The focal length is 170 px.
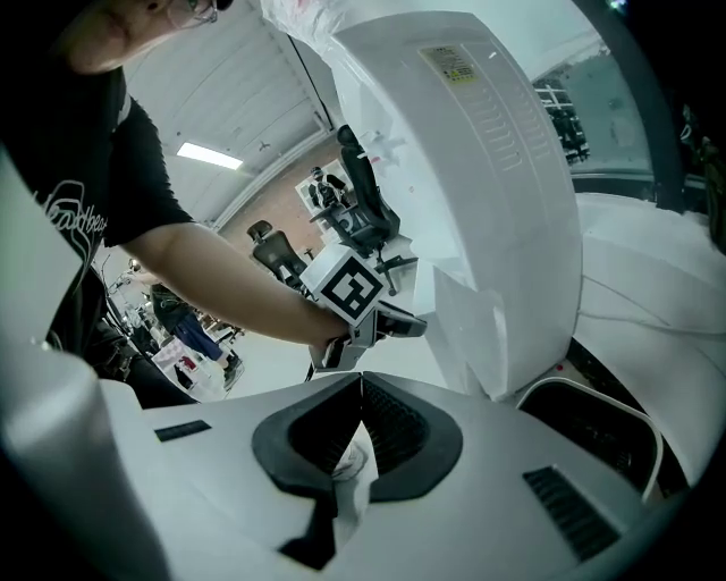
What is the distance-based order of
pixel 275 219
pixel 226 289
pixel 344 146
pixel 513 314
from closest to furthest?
pixel 226 289 → pixel 513 314 → pixel 344 146 → pixel 275 219

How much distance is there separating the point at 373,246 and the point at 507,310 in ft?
3.984

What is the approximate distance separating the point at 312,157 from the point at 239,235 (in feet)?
8.466

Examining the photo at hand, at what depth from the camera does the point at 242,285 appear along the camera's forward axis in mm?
161

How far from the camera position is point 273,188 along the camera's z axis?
332.1 cm

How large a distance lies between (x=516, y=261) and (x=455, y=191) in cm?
14.7

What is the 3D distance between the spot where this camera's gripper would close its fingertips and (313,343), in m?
0.131

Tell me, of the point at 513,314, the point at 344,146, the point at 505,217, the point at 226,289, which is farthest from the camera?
the point at 344,146

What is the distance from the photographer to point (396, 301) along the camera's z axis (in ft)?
3.859

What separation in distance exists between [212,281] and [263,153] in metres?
4.106

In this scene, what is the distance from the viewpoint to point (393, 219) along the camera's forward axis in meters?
1.225

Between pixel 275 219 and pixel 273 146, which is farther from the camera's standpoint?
pixel 275 219

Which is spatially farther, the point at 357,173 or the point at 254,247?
the point at 254,247

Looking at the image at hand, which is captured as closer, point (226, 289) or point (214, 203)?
point (226, 289)

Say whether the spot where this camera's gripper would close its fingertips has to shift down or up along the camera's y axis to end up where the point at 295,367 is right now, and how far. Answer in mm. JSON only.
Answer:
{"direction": "down", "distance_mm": 540}

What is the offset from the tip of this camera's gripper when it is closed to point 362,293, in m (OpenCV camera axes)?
(0.006, -0.047, 0.082)

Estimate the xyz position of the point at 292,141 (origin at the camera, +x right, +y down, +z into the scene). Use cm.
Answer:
(-149.3, -307.2, 279.4)

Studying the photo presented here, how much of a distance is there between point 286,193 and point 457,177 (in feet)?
13.751

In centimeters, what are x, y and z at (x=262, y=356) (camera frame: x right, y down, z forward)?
(-107.2, 74.0, 160.1)

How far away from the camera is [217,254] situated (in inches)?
5.76

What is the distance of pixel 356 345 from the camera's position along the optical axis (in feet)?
0.657

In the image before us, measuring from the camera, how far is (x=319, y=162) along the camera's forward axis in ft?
10.316

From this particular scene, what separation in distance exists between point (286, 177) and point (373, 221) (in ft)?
11.142

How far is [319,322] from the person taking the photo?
0.694 feet

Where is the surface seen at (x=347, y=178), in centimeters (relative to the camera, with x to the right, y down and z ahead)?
(-31.4, -219.5, 311.3)

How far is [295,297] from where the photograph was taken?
207 mm

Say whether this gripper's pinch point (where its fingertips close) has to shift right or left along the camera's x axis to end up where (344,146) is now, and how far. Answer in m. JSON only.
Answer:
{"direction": "left", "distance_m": 0.121}
